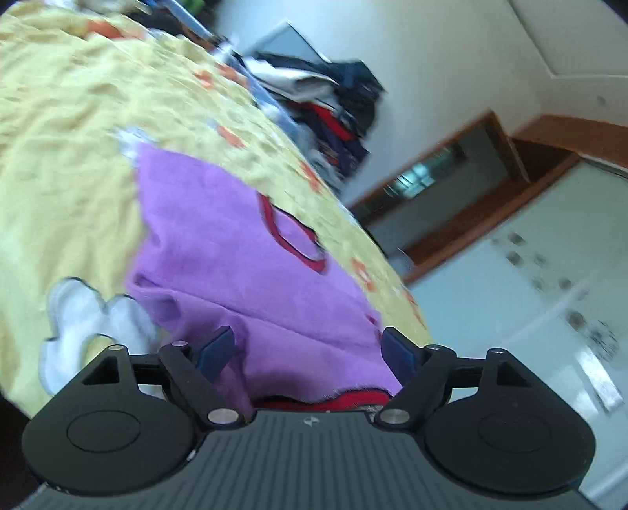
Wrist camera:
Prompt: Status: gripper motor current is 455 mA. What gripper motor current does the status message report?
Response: The status message reports a gripper motor current of 455 mA.

Prompt: The surface at (436, 61) closer than 1000 mm to the lens? Yes or no?
Response: no

Prompt: How far is the surface at (173, 271) away from the spot @ (529, 297) (mm)? Leave out the unit.
Response: 1395

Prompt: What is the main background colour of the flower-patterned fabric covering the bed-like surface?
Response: The main background colour of the fabric is pale yellow.

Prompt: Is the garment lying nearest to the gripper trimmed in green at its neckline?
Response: No, the neckline of that garment is trimmed in red, not green.

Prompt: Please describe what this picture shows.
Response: The picture shows a black gripper in front of a purple garment with red trim laid on a yellow floral cover, with a pile of folded clothes and a wood-framed opening in the background.

